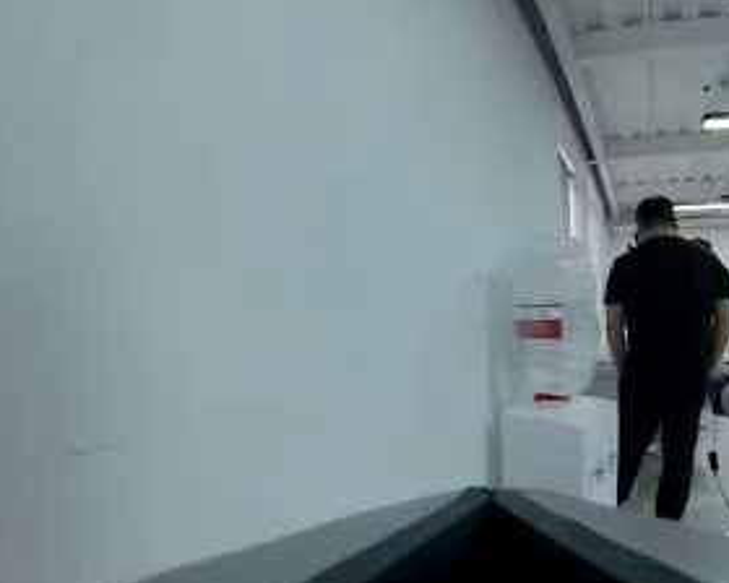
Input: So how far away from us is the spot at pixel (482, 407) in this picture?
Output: About 48.5 inches from the camera.
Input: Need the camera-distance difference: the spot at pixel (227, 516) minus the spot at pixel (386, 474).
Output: Roughly -11.1 inches.
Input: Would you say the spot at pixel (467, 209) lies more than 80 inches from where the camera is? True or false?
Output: False
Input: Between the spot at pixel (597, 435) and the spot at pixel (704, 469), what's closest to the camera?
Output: The nearer one is the spot at pixel (597, 435).
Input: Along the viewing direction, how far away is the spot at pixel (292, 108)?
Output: Looks like 26.0 inches.
